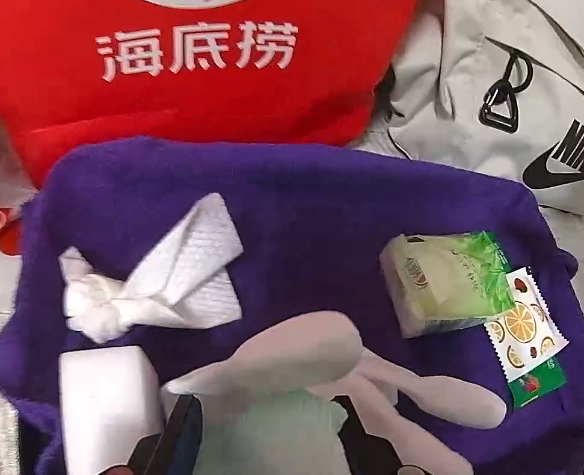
Operator: Tell me the distance from the viewpoint to the surface at (126, 309). I need it in cm. Return JSON.
Robot: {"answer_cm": 15.0}
Operator: Tell me the distance from the viewpoint to the surface at (164, 283). I need it in cm. Return JSON.
Robot: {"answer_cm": 16.0}
Operator: Tell me the distance from the viewpoint to the surface at (36, 84). I need it in cm. Return JSON.
Robot: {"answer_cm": 14.4}
Operator: Tell me the distance from the viewpoint to the surface at (128, 50). I need it in cm. Return JSON.
Robot: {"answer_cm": 14.9}
Operator: Tell me the distance from the viewpoint to the surface at (300, 221). I need it in cm. Return JSON.
Robot: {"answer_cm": 21.9}
Operator: Tell me the distance from the viewpoint to the surface at (492, 232). I need it in cm. Return JSON.
Robot: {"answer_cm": 25.4}
Operator: At what distance from the camera does the surface at (36, 422) appear? I need it in cm. Return JSON.
Robot: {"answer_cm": 10.1}
